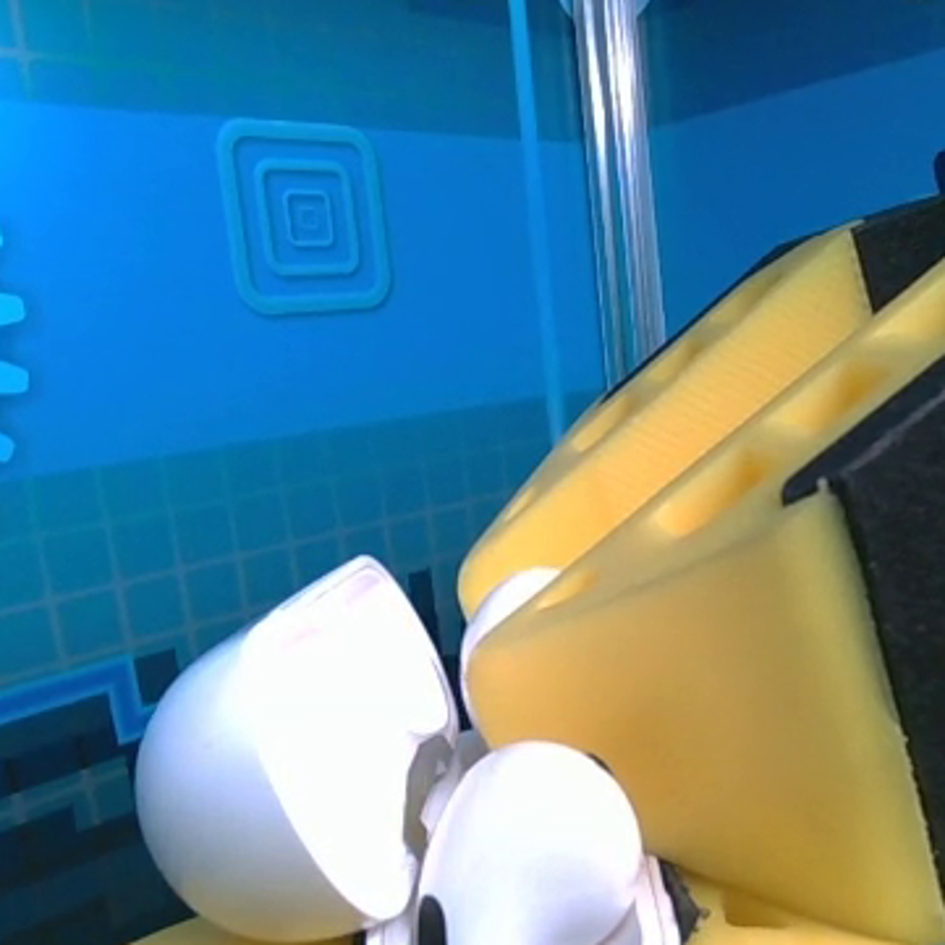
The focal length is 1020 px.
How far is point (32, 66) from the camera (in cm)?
52.5
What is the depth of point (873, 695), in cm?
6.6
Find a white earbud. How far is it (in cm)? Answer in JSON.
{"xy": [530, 870], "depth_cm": 6.5}
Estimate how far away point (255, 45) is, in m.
0.610
